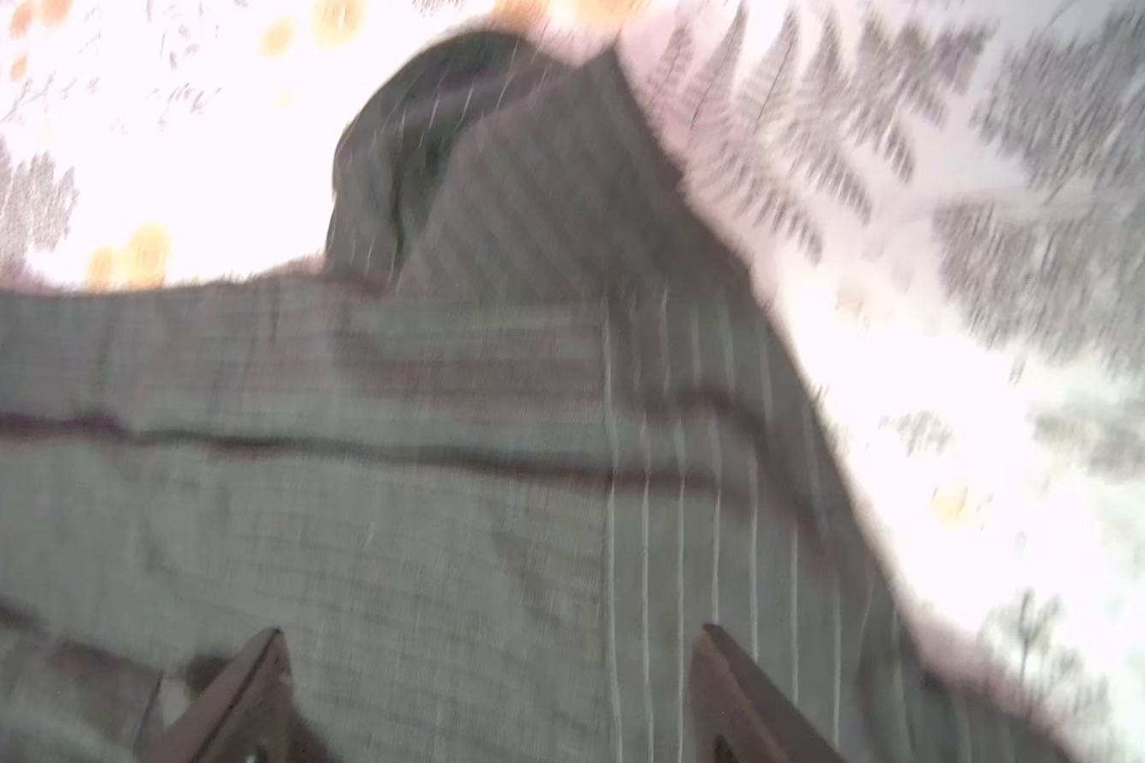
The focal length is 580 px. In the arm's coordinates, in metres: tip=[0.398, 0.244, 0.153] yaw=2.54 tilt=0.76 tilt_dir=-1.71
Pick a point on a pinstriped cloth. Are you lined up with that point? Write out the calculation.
Pinstriped cloth: pixel (475, 457)
Going straight down, the gripper lands at: (622, 548)
Error right in the image ≈ -0.060 m
Error up in the image ≈ 0.031 m
Image right, in the arm's axes = (cos(yaw), sin(yaw)) = (cos(2.54), sin(2.54)) = (-0.824, 0.566)
Image up, in the arm's axes = (-sin(yaw), cos(yaw)) = (-0.566, -0.824)
Move = error right * image right + error up * image up = -0.060 * (-0.824, 0.566) + 0.031 * (-0.566, -0.824) = (0.032, -0.060) m
Goal = tip + move = (0.398, 0.244) + (0.032, -0.060) = (0.430, 0.184) m
Length of the move = sqrt(0.032^2 + (-0.060)^2) = 0.068 m
Lined up (within 0.02 m)? 0.068 >= 0.02, so no
